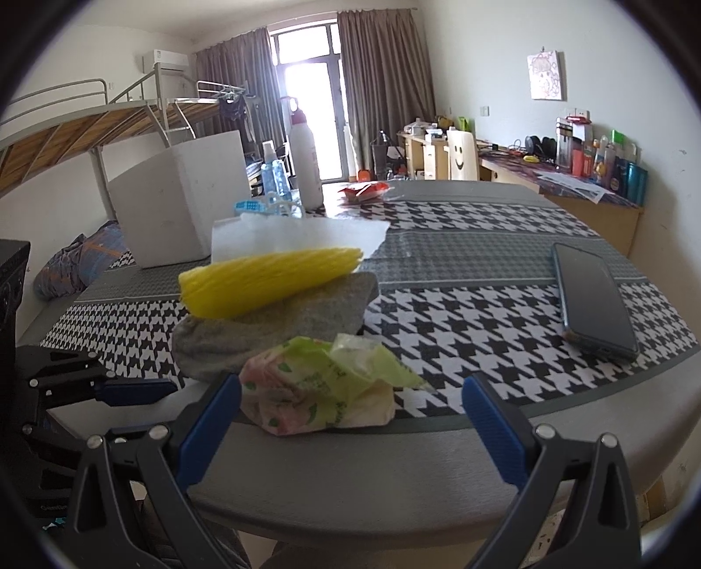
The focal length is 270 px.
[INFO] the spot at (447, 104) ↔ the spot at (228, 261) distance (mm): 3336
[INFO] lens-to-spot at (228, 261) distance (mm): 133
[INFO] range to the spot at (213, 256) (mm): 134
[INFO] distance from camera to the spot at (452, 455) (mm): 105
[INFO] the spot at (312, 319) depth (from camera) (mm): 152
[INFO] the spot at (145, 235) observed depth (mm): 289
